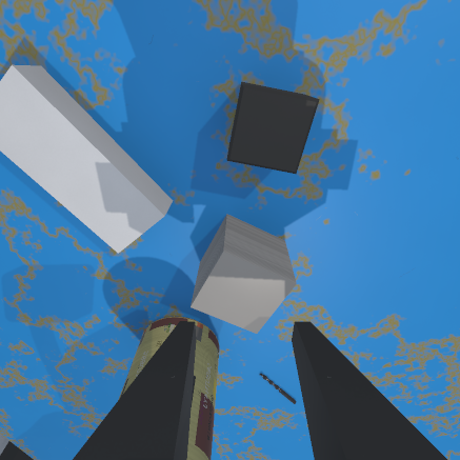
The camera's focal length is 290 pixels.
[INFO] three-part TCP move to the cube near (x=271, y=127): 1 cm right, 9 cm up, 3 cm forward
[INFO] finger alignment to the block near (x=71, y=156): 9 cm left, 8 cm up
[INFO] gripper tip distance to the cube near (x=243, y=275): 3 cm
